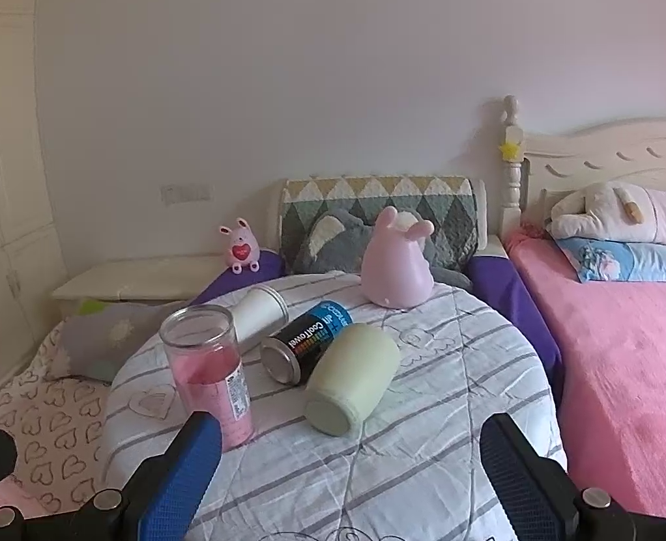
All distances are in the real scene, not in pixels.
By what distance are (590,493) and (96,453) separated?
1122mm

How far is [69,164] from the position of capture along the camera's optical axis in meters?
1.68

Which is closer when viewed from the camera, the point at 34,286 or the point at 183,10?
the point at 183,10

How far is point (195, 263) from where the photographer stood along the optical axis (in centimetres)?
164.1

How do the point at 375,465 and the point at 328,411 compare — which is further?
the point at 328,411

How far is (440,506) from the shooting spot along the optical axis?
0.27 meters

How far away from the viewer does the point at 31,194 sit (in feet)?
5.43

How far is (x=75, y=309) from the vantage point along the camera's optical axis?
149.9 cm

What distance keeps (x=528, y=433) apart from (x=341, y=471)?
18.6 centimetres

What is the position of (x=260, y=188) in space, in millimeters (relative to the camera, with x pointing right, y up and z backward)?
(-282, 325, -1548)

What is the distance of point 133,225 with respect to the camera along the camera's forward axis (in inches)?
68.33

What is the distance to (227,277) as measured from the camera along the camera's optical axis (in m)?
1.15

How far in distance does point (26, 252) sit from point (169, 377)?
1.83 metres

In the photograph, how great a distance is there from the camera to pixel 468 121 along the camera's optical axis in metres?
1.29

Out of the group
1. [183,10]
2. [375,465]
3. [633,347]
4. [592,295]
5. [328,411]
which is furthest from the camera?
[183,10]

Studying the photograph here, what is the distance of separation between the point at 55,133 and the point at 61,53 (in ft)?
1.39

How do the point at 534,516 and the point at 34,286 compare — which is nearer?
the point at 534,516

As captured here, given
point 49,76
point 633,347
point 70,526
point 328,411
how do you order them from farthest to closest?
point 49,76 → point 633,347 → point 328,411 → point 70,526

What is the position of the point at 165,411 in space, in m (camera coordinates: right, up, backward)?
(-0.188, -0.153, -0.402)

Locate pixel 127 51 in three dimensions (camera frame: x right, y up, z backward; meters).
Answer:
(-0.907, 0.998, -1.427)

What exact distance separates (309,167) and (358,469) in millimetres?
1293

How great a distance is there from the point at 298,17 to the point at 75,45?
114.4cm

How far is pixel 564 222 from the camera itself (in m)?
1.10
